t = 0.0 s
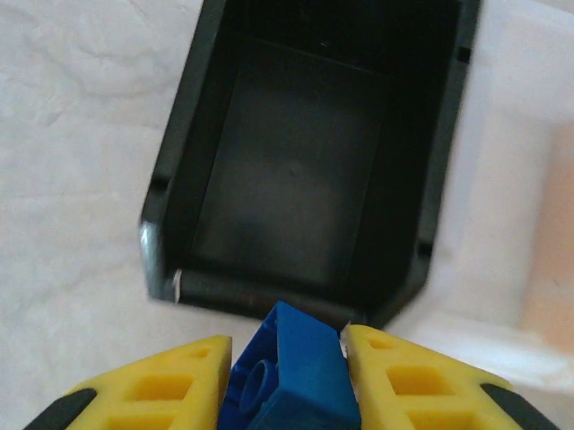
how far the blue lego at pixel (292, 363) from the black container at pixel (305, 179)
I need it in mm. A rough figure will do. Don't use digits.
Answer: One hundred sixty-four millimetres.
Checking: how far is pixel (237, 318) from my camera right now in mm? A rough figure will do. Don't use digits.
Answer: Two hundred fifteen millimetres.
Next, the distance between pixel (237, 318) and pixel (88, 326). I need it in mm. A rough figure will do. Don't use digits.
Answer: Eighty-eight millimetres.
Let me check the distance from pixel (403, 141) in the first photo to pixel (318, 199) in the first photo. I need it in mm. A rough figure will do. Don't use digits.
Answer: Sixty millimetres.
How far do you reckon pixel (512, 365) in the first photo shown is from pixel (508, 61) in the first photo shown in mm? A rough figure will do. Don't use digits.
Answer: Two hundred millimetres.
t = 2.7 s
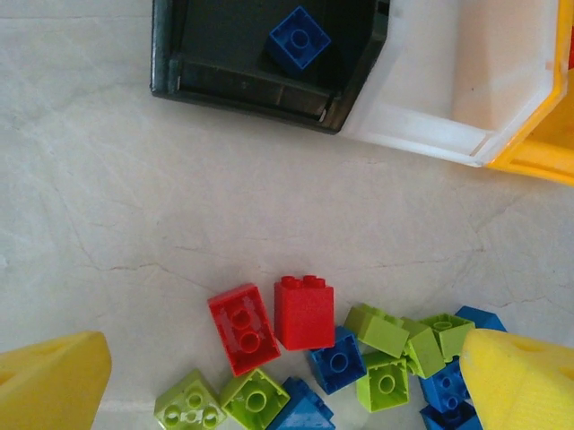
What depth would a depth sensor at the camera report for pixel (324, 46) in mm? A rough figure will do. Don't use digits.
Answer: Two hundred forty-one millimetres.
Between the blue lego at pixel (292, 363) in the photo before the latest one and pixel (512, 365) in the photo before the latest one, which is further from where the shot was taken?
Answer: Pixel (512, 365) in the photo before the latest one.
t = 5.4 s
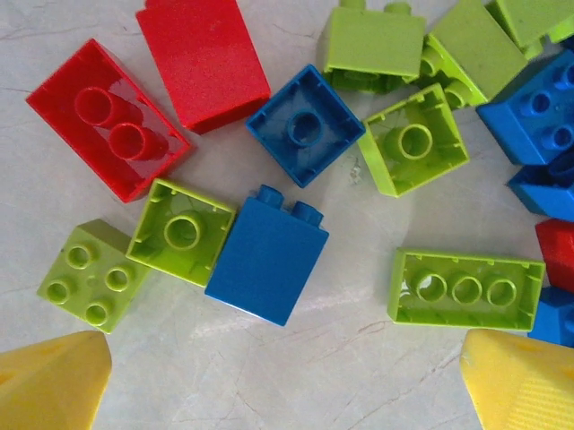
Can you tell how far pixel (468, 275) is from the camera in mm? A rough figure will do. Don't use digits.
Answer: One hundred fifty millimetres.
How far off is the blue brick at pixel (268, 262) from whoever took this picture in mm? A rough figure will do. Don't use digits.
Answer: One hundred twenty-three millimetres.
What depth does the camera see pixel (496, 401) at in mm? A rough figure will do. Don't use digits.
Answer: Eighty millimetres.
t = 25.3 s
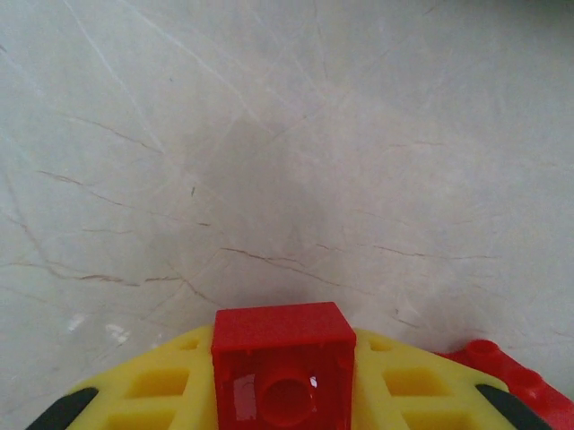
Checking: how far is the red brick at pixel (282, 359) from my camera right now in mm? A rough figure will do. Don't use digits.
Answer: Seventy-two millimetres.
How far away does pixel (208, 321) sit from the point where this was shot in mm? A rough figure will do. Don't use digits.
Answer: One hundred six millimetres.
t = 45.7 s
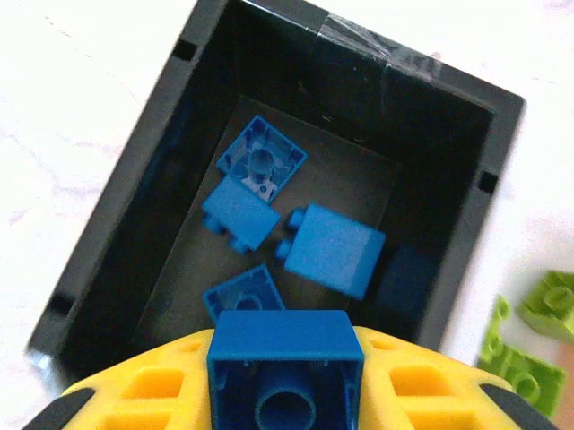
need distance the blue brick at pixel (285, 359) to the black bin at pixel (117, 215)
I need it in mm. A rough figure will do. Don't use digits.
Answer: Seventy-four millimetres.
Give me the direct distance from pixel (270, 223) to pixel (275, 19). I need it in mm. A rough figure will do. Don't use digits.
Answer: Eighty-one millimetres.
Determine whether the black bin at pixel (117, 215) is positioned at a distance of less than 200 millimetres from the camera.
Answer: Yes.
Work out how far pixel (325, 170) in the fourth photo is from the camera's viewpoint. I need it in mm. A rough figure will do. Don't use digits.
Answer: One hundred three millimetres.
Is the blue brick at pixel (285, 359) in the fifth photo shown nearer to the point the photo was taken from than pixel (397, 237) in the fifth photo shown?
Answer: Yes.
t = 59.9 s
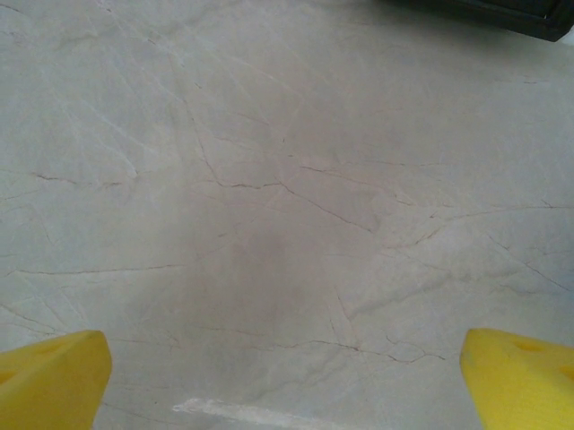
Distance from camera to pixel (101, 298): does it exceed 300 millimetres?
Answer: No.
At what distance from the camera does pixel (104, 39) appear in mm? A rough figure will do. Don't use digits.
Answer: Two hundred seven millimetres.
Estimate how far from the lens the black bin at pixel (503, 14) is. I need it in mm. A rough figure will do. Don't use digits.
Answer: One hundred eighty-six millimetres.
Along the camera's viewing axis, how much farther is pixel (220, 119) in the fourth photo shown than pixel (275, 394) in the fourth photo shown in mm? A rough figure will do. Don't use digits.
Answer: Twenty-five millimetres.
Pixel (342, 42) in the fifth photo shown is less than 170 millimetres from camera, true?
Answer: Yes.
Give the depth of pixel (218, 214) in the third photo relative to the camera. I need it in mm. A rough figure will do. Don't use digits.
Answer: One hundred thirty-five millimetres.
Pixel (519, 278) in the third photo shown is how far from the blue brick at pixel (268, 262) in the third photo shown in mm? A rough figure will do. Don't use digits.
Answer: One hundred sixteen millimetres.
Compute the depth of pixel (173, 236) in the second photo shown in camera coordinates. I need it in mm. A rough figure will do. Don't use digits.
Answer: Two hundred thirty-one millimetres.
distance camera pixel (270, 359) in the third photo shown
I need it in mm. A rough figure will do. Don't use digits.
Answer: One hundred sixty-two millimetres.
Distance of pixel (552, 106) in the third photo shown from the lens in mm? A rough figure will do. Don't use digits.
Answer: One hundred thirty-five millimetres.
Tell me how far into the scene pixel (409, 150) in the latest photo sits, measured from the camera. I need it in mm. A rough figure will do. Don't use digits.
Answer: Two hundred twelve millimetres.
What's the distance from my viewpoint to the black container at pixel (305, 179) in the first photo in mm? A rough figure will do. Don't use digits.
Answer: Two hundred twenty-two millimetres.
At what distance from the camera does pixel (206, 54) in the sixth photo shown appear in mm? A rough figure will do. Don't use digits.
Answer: Two hundred ten millimetres.
